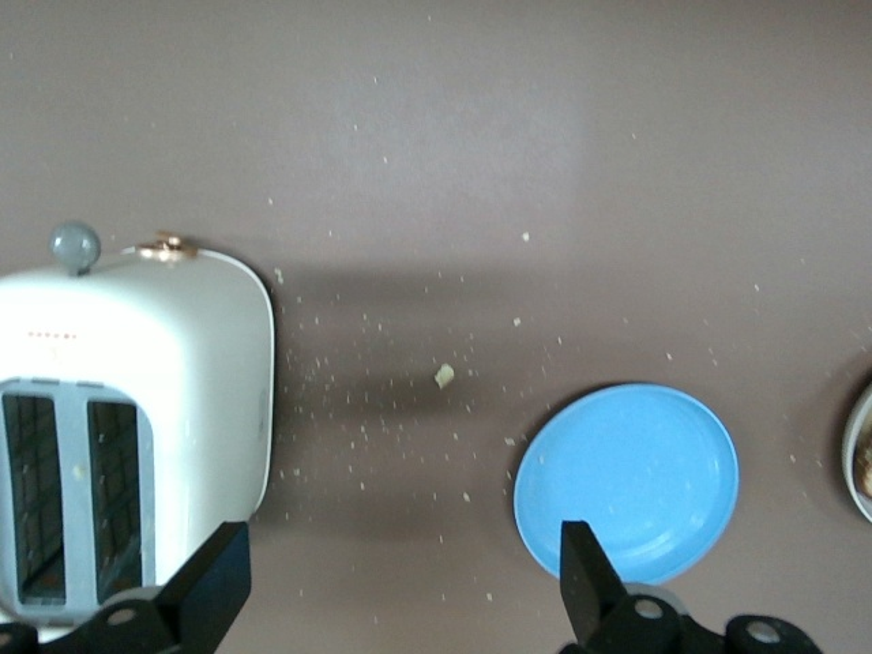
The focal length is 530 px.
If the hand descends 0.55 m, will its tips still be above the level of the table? nope
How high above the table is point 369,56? about 0.000 m
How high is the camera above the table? about 0.422 m
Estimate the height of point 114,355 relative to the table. about 0.163 m
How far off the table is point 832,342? about 0.000 m
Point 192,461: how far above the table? about 0.156 m
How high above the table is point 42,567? about 0.141 m
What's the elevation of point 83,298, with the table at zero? about 0.157 m
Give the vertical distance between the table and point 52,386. about 0.158 m
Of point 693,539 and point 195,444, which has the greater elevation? point 195,444
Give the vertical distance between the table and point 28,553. about 0.150 m
